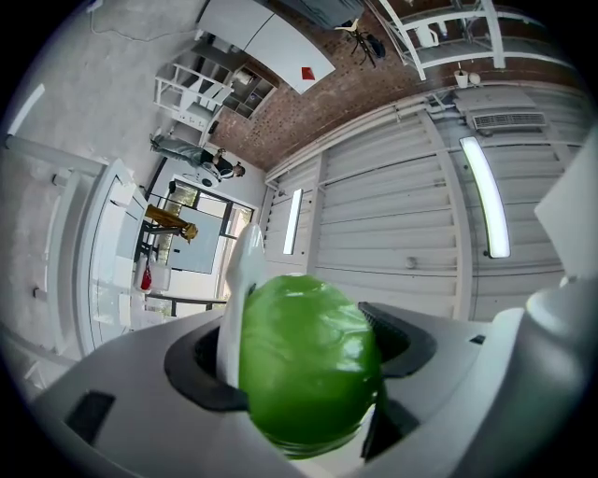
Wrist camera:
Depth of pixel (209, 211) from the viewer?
3.02 m
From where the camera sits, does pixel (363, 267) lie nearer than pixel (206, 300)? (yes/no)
Yes
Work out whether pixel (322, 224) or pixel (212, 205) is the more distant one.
Pixel (212, 205)
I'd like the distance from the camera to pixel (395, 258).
1.42 m
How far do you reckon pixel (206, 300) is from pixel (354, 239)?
3.40 m
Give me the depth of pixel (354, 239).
1.83 m
